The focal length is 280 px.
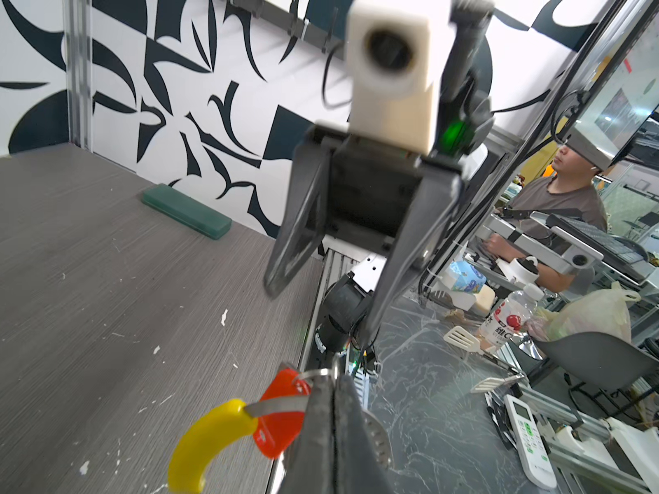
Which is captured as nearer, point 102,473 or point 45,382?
point 102,473

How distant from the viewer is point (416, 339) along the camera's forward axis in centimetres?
66.4

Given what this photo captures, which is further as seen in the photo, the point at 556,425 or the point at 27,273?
the point at 556,425

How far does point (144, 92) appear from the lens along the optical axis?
674 millimetres

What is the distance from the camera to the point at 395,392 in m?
0.53

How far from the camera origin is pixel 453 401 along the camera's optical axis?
564 mm

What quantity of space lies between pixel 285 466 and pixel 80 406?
9.96 inches

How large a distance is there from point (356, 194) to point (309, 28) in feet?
1.78

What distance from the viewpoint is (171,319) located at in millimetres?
454

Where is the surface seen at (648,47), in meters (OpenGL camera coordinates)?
(0.520, 0.304, -0.433)

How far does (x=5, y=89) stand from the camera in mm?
549

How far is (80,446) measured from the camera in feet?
1.01

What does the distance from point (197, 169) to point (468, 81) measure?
0.72m

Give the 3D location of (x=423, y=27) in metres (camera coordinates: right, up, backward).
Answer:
(0.031, 0.067, -0.087)

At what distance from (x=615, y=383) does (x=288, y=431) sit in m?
1.56

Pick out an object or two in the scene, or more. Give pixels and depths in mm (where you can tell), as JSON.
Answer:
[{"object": "dark green case", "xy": [186, 211], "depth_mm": 633}, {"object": "red key", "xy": [281, 417]}]

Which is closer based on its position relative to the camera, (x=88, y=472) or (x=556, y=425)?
(x=88, y=472)

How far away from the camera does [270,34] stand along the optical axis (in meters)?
0.58
